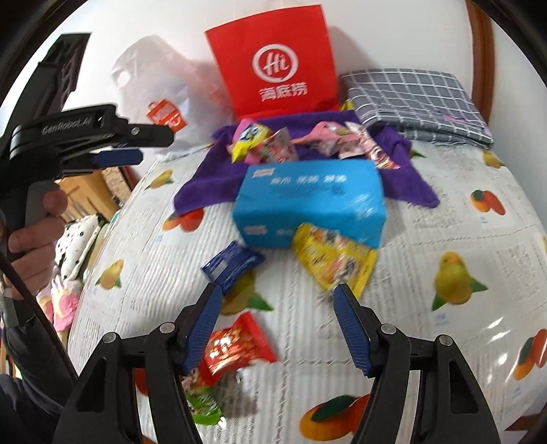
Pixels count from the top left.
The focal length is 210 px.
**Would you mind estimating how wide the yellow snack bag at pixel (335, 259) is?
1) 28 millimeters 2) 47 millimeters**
2

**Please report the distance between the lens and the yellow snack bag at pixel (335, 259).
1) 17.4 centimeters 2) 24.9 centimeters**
1

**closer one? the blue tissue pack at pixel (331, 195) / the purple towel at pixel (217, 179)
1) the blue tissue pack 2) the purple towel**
1

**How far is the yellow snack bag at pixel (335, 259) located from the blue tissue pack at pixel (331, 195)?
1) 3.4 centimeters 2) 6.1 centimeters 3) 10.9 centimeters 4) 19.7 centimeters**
2

